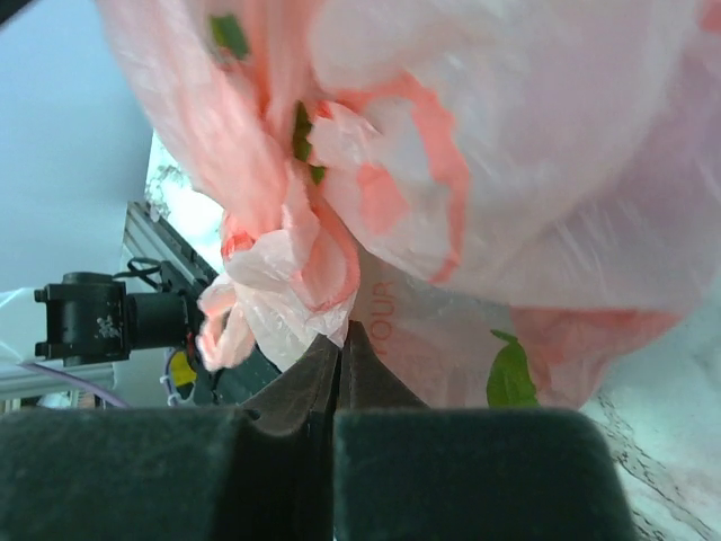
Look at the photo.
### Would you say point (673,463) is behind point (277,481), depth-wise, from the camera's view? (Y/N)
Y.

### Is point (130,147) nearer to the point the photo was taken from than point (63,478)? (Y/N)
N.

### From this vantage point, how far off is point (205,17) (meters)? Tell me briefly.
From the viewpoint of this photo, point (205,17) is 0.098m away.

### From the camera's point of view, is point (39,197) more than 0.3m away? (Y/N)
Y.

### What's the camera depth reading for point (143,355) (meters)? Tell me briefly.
Point (143,355) appears at a camera distance of 0.631m.

